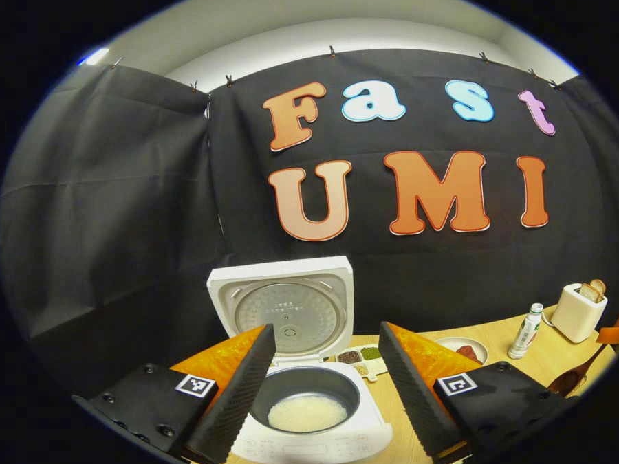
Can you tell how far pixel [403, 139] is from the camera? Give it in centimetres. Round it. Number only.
63

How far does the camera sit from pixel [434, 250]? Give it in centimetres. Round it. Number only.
61

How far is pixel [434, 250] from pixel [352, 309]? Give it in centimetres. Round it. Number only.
42

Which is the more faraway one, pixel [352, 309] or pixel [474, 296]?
pixel [474, 296]

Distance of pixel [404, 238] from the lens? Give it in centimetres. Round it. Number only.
65

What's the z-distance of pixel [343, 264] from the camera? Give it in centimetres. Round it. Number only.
33

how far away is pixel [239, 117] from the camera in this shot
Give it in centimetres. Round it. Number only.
92

